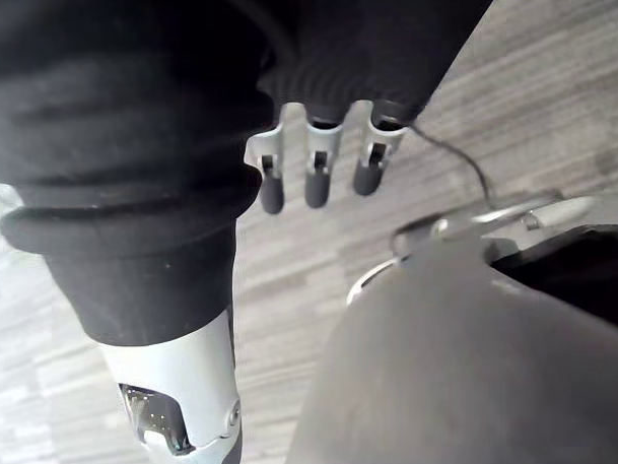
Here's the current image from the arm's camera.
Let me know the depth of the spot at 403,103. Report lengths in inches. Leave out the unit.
5.4
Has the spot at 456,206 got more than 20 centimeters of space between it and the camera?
Yes
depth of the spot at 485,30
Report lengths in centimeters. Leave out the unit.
51.7
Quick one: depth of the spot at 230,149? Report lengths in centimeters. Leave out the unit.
6.7
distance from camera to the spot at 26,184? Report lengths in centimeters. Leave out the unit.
5.8
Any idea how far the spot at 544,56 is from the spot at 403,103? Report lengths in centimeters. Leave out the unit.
53.8
